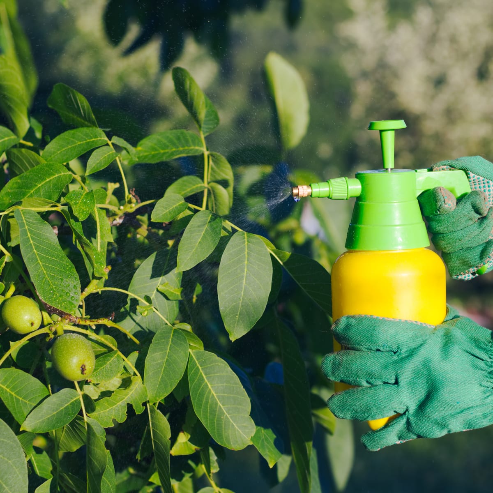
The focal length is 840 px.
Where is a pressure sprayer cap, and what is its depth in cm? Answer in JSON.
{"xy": [387, 202], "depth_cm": 79.5}
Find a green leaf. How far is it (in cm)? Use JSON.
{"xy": [243, 282], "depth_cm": 78.7}
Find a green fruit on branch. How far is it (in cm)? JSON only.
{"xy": [73, 357], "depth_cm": 70.5}
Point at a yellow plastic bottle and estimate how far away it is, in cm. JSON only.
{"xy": [386, 243], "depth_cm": 78.8}
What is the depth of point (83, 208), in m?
0.745
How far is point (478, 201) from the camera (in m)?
0.830
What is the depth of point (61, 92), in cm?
87.2
